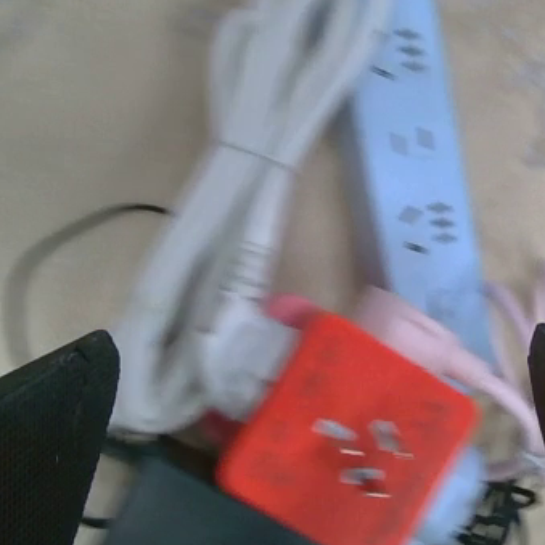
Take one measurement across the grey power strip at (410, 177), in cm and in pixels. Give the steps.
Physical size ≈ 4.7 cm
Edges: (351, 187), (462, 169)
Size in pixels = √((462 − 351)² + (187 − 169)²) = 112 px
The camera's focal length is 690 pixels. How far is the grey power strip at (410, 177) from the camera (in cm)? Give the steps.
Distance = focal length × physical size ÷ size in pixels = 690 × 4.7 ÷ 112 = 29.0 cm
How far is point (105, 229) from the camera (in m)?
0.25
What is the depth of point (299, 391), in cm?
20.2
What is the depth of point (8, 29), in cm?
22.9
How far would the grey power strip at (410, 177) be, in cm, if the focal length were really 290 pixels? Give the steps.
Distance = focal length × physical size ÷ size in pixels = 290 × 4.7 ÷ 112 = 12.2 cm
